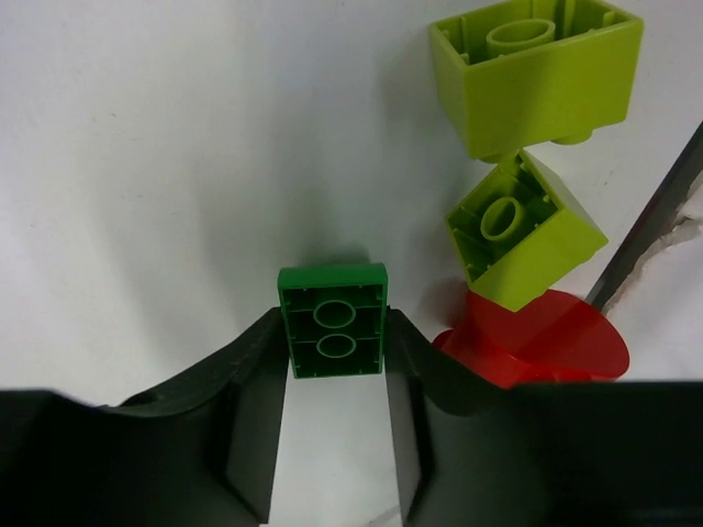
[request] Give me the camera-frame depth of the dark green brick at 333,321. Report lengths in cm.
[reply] 13.2 cm
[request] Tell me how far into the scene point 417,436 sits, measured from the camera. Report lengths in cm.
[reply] 6.9 cm
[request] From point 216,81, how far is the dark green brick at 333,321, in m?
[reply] 0.073 m
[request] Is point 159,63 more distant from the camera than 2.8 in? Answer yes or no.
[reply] yes
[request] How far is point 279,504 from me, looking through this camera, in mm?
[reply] 293 mm
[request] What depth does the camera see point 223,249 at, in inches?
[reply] 5.5 in
